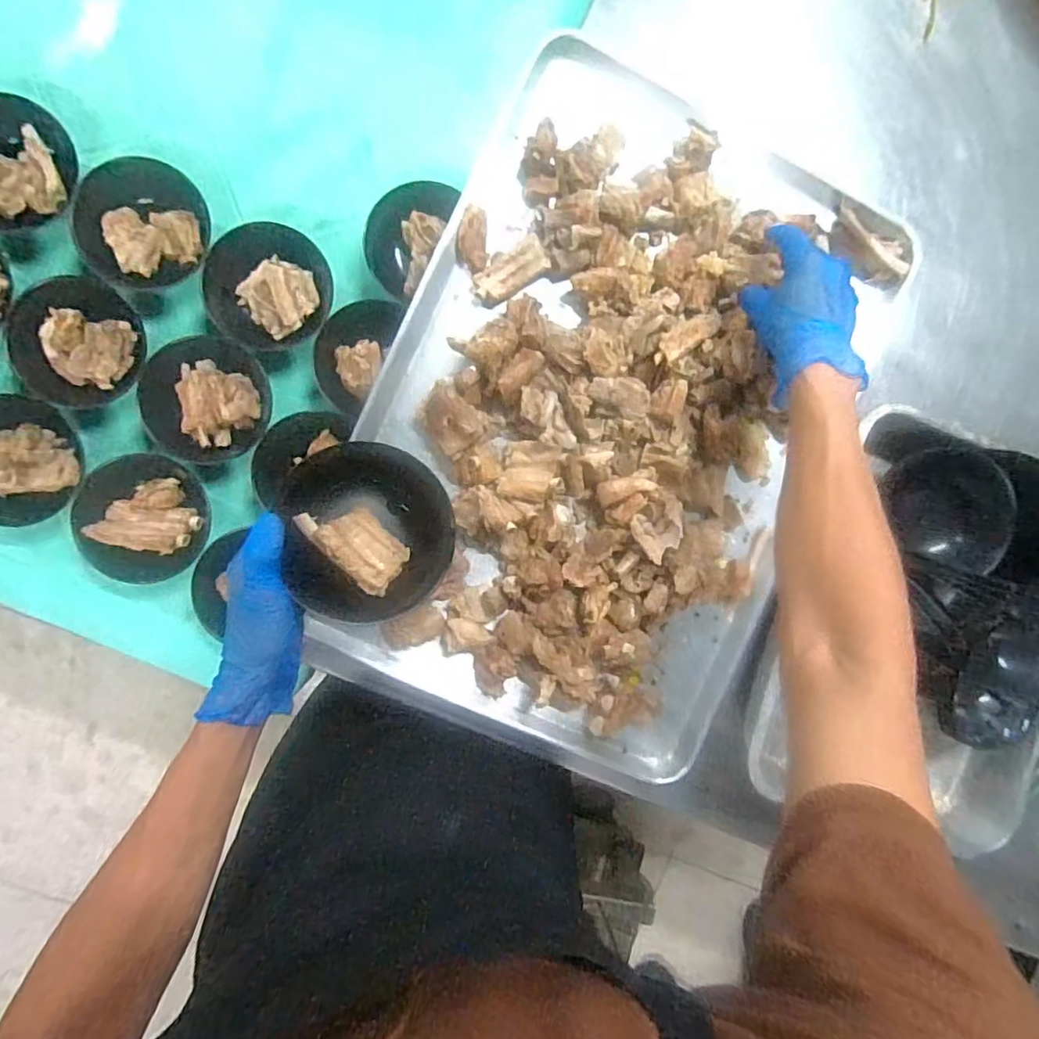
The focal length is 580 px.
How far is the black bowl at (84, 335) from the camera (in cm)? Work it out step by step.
Edges: (5, 341), (145, 341)
Actual size ~ 15.8 cm
Apparent size = 145 - 5 = 140 px
Depth = focal length * actual size / apparent size = 580 * 15.8 / 140 = 65.5 cm
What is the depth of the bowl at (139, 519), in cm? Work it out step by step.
Edges: (69, 518), (210, 518)
Actual size ~ 16.1 cm
Apparent size = 210 - 69 = 141 px
Depth = focal length * actual size / apparent size = 580 * 16.1 / 141 = 66.2 cm
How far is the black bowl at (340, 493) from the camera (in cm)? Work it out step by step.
Edges: (364, 442), (364, 624)
Actual size ~ 15.0 cm
Apparent size = 624 - 442 = 182 px
Depth = focal length * actual size / apparent size = 580 * 15.0 / 182 = 47.8 cm
